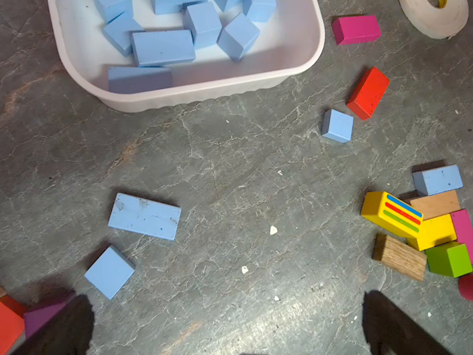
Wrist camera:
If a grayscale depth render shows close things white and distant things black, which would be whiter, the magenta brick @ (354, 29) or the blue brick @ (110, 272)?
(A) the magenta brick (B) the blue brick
(B) the blue brick
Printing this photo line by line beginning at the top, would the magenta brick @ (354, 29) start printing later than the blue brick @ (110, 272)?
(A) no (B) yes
(A) no
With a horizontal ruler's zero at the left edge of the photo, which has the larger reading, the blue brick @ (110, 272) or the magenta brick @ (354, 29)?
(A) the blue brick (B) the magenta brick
(B) the magenta brick
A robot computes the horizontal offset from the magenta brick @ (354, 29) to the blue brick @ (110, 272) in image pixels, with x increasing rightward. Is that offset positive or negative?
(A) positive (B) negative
(B) negative
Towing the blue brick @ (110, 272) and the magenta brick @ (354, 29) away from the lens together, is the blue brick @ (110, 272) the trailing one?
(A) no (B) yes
(B) yes
